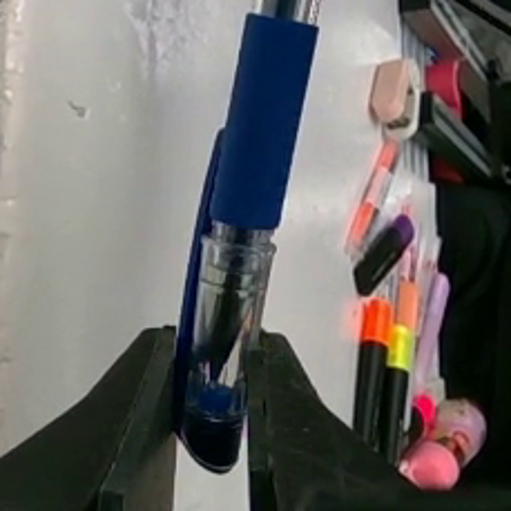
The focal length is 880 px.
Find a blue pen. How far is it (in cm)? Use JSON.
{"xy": [230, 255], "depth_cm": 12.3}
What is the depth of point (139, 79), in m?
0.382
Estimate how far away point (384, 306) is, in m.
0.650
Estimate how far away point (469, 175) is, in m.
0.965
